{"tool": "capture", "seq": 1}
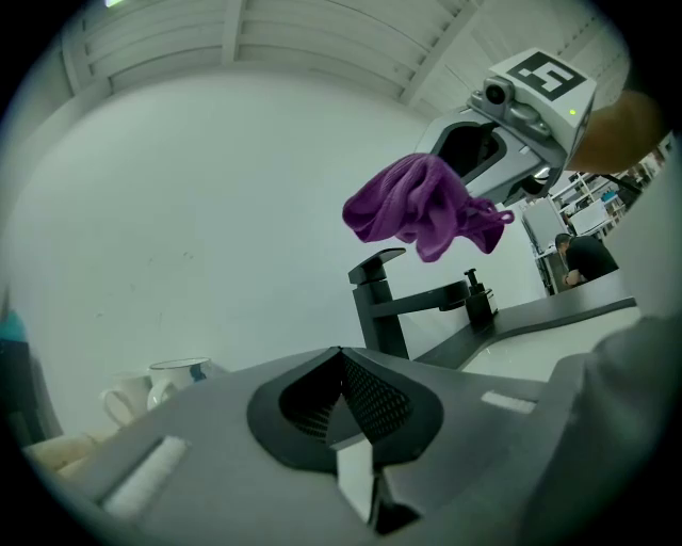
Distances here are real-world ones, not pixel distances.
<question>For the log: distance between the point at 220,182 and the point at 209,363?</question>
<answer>I'd say 32.1cm.</answer>
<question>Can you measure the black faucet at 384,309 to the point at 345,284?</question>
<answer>They're about 10.3cm apart.</answer>
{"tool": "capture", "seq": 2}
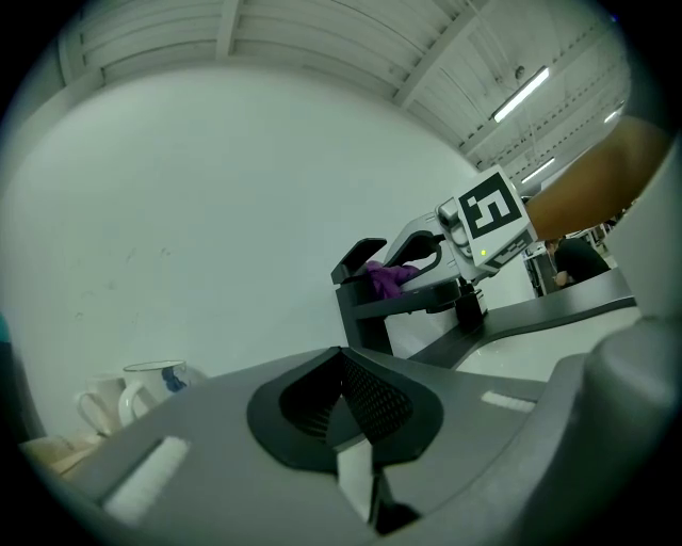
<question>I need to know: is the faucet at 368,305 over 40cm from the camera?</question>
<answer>Nope</answer>
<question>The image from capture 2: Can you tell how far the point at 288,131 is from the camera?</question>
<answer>35.1cm, roughly.</answer>
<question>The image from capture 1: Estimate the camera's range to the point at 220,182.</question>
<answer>The point at 220,182 sits about 25.4cm away.</answer>
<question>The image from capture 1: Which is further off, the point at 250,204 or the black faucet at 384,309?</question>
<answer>I think the point at 250,204.</answer>
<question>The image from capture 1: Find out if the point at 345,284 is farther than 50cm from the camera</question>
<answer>Nope</answer>
